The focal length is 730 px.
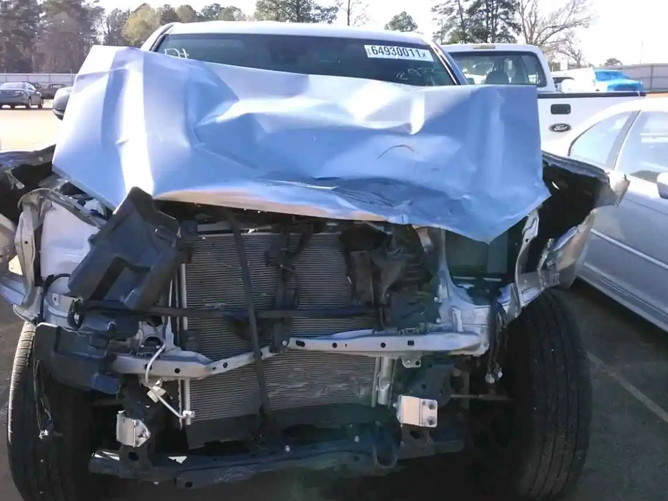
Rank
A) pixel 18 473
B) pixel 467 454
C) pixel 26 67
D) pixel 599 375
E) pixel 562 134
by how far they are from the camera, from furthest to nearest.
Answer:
pixel 26 67
pixel 562 134
pixel 599 375
pixel 467 454
pixel 18 473

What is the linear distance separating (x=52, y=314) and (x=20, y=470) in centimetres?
73

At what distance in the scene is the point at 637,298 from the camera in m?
5.03

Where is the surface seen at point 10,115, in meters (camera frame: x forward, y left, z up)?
(29.43, 13.16, 5.49)

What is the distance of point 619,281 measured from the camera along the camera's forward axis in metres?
5.26

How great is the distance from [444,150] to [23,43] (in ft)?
255

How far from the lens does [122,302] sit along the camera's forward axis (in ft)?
7.92

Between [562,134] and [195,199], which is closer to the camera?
[195,199]

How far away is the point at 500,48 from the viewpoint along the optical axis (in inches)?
379

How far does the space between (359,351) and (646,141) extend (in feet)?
12.1

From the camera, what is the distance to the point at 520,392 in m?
2.96

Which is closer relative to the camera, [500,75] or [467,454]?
[467,454]

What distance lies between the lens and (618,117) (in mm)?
5797

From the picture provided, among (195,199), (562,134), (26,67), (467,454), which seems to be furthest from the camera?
(26,67)

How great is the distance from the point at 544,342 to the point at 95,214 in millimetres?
1783

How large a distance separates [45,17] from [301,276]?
79.5 m

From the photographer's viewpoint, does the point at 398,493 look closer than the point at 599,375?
Yes

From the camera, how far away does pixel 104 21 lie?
75.0 metres

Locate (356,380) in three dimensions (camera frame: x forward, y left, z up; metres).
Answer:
(2.78, -0.08, -0.49)

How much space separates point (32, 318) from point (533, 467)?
198cm

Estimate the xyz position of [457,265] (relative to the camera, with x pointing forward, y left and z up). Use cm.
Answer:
(286, -48, -6)

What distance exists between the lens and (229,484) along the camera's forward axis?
333 cm

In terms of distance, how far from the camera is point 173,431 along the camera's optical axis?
2788 millimetres
